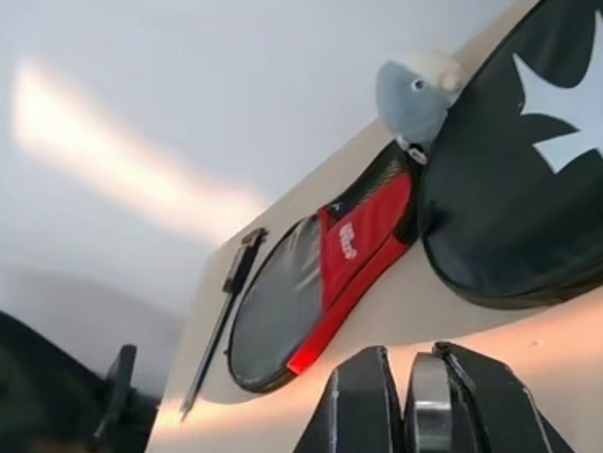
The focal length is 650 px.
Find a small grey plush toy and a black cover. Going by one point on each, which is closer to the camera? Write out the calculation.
Small grey plush toy: pixel (419, 87), depth ~ 46.4 cm
Black cover: pixel (582, 157), depth ~ 32.8 cm
Depths: 32.8 < 46.4
Closer: black cover
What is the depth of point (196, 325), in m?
0.861
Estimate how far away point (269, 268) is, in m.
0.670
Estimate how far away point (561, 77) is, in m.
0.372
